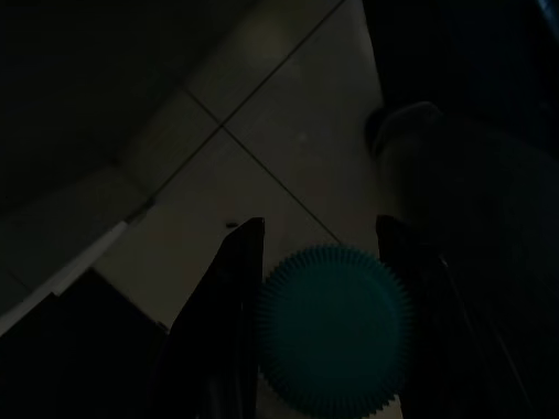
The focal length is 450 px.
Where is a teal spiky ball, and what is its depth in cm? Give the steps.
Location: (333, 313)
Edge pixels: (257, 333), (409, 333)
Apparent span = 409 − 257 = 152 px
Physical span ≈ 2.5 cm
Distance from the camera = focal length × physical span / apparent span = 450 × 2.5 / 152 = 7.4 cm
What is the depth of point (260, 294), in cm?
8.0
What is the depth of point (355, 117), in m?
0.612
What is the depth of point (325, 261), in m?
0.079
